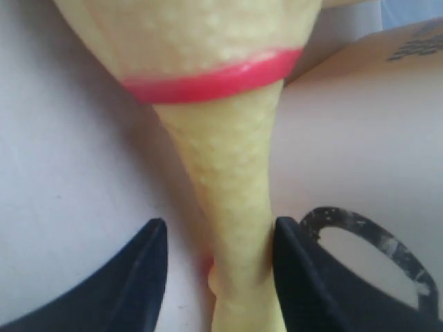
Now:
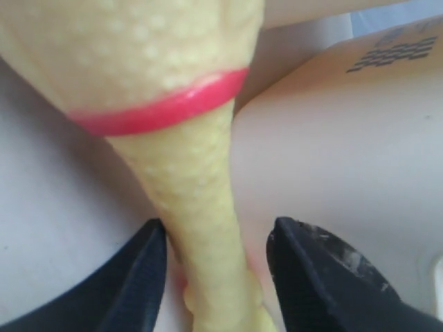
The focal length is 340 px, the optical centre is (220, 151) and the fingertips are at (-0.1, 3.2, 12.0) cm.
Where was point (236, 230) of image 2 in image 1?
[268, 214]
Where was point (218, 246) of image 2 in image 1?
[249, 228]
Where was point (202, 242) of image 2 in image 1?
[235, 222]
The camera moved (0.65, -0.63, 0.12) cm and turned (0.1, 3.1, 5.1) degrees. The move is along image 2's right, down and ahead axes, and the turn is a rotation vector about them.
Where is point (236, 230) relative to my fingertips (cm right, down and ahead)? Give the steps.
In image 1: (268, 214)
Lens distortion: small
With the camera's turn undone = (268, 214) rotated by (-0.1, -3.1, -5.1) degrees = (255, 211)
Parallax in x = 255 − 236 = 19 px
Pixels from centre = 255 − 220 = 35 px
Depth = (focal length × move right − pixels from centre × move ahead) ÷ parallax = (340 × 0.65 − 35 × 0.12) ÷ 19 = (221 − 4.2) ÷ 19 = 216.8 ÷ 19 = 11.4 cm
Right of the camera = (x − centre x) × depth ÷ focal length = (236 − 220) × 11.4 ÷ 340 = 0.5 cm
Down from the camera = (y − centre y) × depth ÷ focal length = (230 − 151) × 11.4 ÷ 340 = 2.6 cm
Offset = (right, down, depth) − fingertips = (0.5, 2.6, 11.4) − (-0.1, 3.2, 12.0) = (0.6, -0.6, -0.6) cm
Between the fingers? yes
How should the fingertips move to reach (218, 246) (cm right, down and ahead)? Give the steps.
In image 1: (249, 228)
Lens distortion: small
With the camera's turn undone = (249, 228) rotated by (-0.1, -3.1, -5.1) degrees = (237, 226)
Parallax in y = 226 − 246 = -20 px
Pixels from centre = 226 − 151 = 75 px
Depth = (focal length × move down − pixels from centre × move ahead) ÷ parallax = (340 × (-0.63) − 75 × 0.12) ÷ (-20) = (-214.2 − 9) ÷ (-20) = -223.2 ÷ (-20) = 11.2 cm
Right of the camera = (x − centre x) × depth ÷ focal length = (218 − 220) × 11.2 ÷ 340 = -0.1 cm
Down from the camera = (y − centre y) × depth ÷ focal length = (246 − 151) × 11.2 ÷ 340 = 3.1 cm
Offset = (right, down, depth) − fingertips = (-0.1, 3.1, 11.2) − (-0.1, 3.2, 12.0) = (0.0, -0.1, -0.8) cm
Between the fingers? yes
